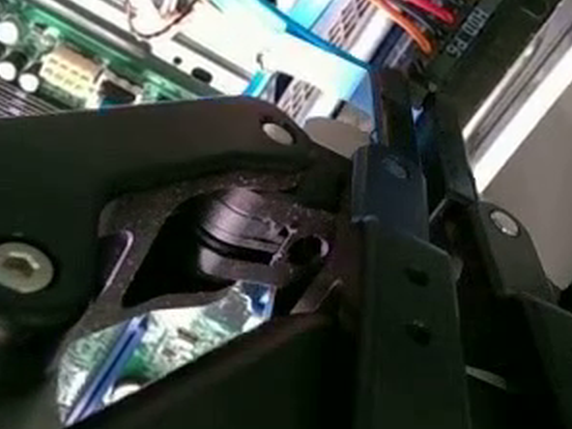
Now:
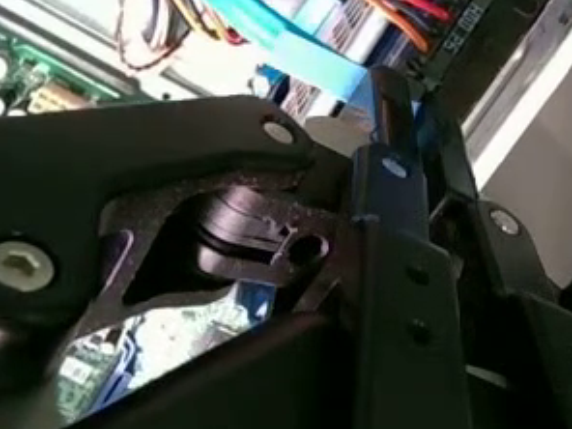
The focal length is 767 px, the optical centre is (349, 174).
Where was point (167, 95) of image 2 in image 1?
[178, 60]
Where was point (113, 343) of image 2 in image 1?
hidden
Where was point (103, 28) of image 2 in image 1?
out of view
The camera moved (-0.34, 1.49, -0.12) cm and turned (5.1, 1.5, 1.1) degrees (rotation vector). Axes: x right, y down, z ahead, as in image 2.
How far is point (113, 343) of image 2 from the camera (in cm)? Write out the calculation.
Same point in image 1: hidden, so can't triangulate
Depth ≈ 35.1 cm
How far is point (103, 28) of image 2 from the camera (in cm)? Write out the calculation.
Same point in image 1: out of view, so can't triangulate
Depth ≈ 30.5 cm
